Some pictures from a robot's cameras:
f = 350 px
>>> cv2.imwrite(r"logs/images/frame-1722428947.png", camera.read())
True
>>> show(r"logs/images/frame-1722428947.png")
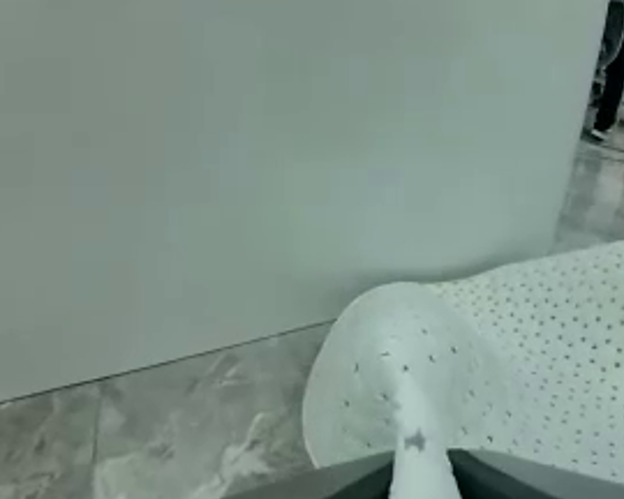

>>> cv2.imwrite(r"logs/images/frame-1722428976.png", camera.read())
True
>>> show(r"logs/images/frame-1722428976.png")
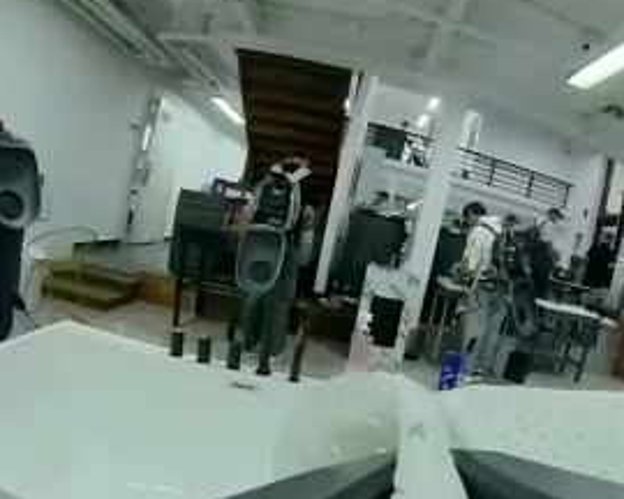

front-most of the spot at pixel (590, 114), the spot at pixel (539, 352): The spot at pixel (590, 114)
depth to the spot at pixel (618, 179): 3799 mm
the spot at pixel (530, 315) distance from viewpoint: 2570 mm
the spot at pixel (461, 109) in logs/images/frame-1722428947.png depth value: 314 mm
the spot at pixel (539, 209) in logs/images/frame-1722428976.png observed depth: 4412 mm
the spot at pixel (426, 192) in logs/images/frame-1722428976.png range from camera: 3161 mm
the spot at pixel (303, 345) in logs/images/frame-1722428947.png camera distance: 363 mm
